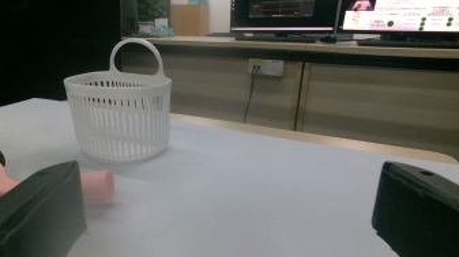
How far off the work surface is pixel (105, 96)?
3.3 inches
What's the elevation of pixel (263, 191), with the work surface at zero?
0.0 inches
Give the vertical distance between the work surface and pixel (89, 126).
1.8 inches
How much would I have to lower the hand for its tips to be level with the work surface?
4.3 inches
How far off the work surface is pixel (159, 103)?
2.8 inches
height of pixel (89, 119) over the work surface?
2.1 inches
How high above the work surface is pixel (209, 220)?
0.0 inches
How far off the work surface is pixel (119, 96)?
3.3 inches
